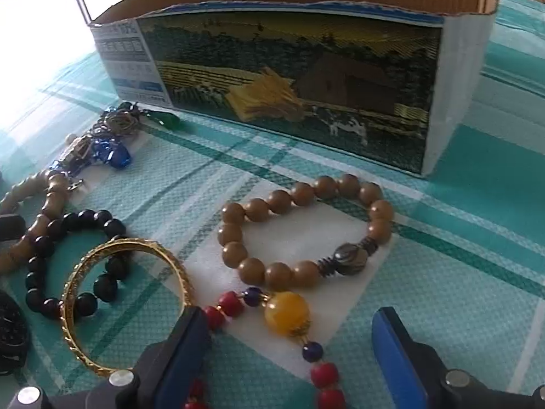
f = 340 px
The yellow bead less wide than 0.03 metres?
(A) Yes
(B) No
=> A
Estimate how far the yellow bead located at (289, 314) lies from the open cardboard box located at (294, 78) in the physical scene.
(A) 0.11 metres
(B) 0.03 metres
(C) 0.01 metres
(D) 0.05 metres
=> A
